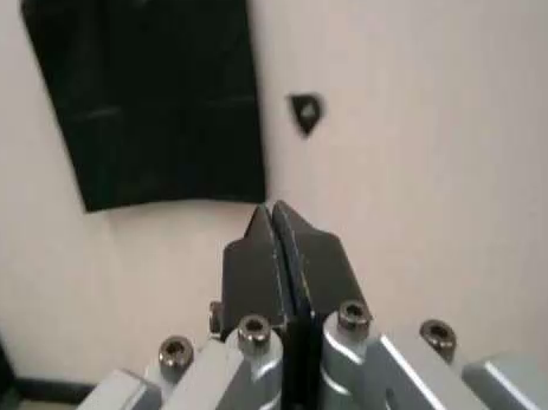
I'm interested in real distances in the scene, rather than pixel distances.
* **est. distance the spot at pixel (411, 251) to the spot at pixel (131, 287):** 480 mm
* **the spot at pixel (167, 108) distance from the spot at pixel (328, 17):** 224 mm
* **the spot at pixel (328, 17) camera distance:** 476 mm
